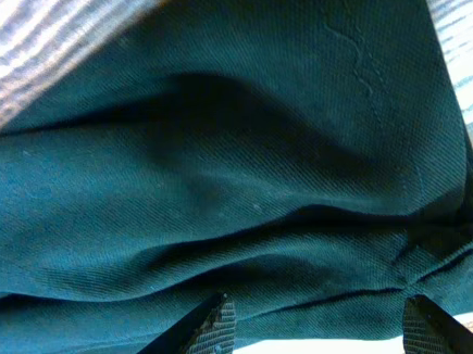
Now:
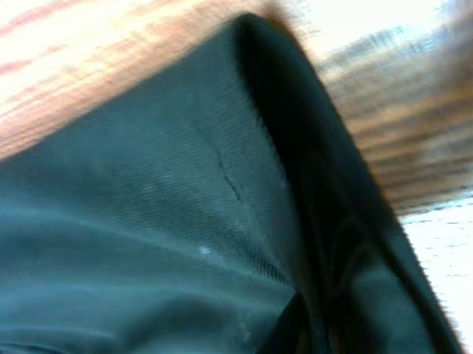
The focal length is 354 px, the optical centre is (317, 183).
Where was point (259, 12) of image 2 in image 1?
out of view
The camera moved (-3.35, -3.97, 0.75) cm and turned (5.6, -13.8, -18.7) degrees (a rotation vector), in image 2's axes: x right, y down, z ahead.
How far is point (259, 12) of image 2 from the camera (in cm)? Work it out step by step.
Same point in image 1: out of view, so can't triangulate
Depth by eye ~ 7.7 cm
